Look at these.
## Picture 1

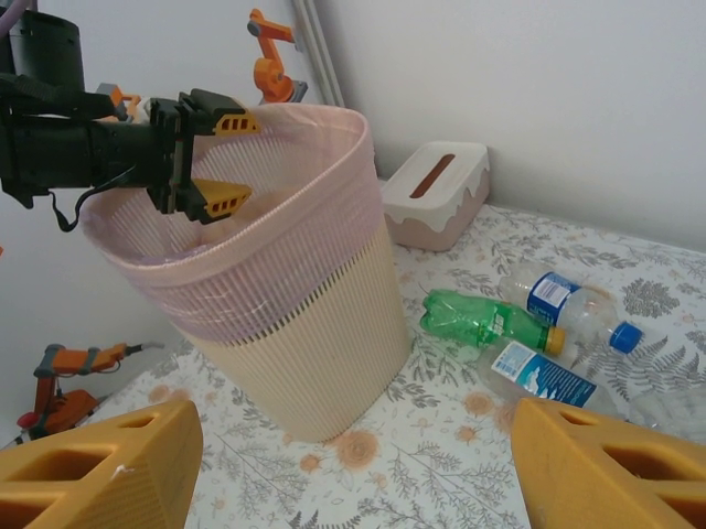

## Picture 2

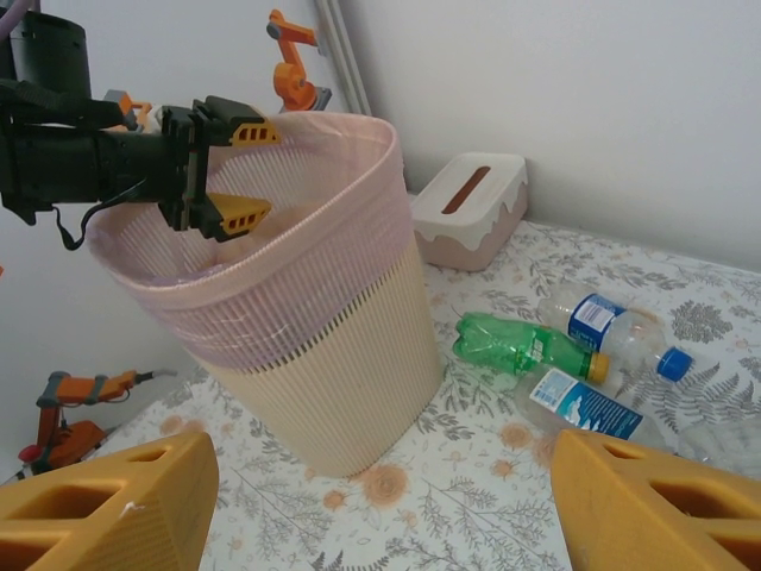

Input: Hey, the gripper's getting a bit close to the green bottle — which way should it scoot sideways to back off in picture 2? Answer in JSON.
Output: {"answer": "left"}
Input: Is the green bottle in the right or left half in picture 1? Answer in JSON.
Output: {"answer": "right"}
